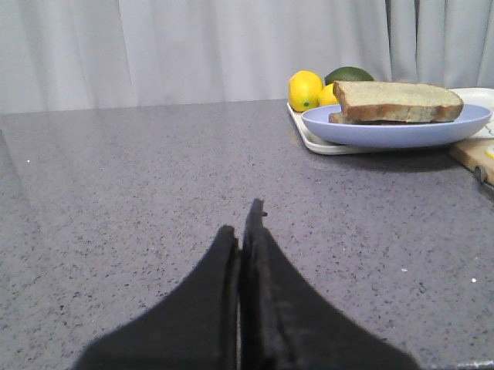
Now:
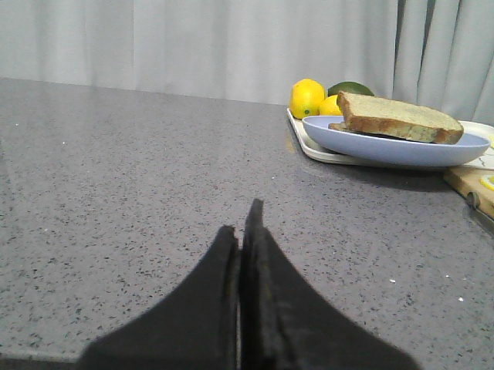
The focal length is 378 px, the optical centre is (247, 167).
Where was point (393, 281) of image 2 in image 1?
[405, 270]
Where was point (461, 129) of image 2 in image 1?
[460, 104]
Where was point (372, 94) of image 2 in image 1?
[369, 76]
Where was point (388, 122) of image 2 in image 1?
[385, 108]
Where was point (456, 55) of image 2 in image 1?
[451, 23]
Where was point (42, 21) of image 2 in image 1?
[37, 53]
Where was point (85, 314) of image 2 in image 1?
hidden
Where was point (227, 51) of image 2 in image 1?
[220, 54]
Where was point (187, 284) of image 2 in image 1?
on the gripper
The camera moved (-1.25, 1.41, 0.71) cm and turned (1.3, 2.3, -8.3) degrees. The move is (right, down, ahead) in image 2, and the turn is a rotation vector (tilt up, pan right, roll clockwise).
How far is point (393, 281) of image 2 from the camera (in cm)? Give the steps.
Same point in image 1: (405, 270)
Lens distortion: small
Corrected for the turn = (405, 270) rotated by (-1.3, -2.3, 8.3) degrees = (372, 298)
Disparity in x = 372 - 393 = -21 px
Pixels from centre = 372 - 247 = 125 px
Depth = (focal length * move right - pixels from centre * move ahead) / disparity = (378 * (-1.25) - 125 * 0.71) / (-21) = (-472.5 - 88.75) / (-21) = -561.25 / (-21) = 26.7 cm
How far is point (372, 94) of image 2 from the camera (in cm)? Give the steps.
Same point in image 1: (369, 76)
Lens distortion: small
Corrected for the turn = (369, 76) rotated by (-1.3, -2.3, 8.3) degrees = (363, 103)
Disparity in x = 363 - 372 = -9 px, too small to triangulate
Depth: about 64.7 cm
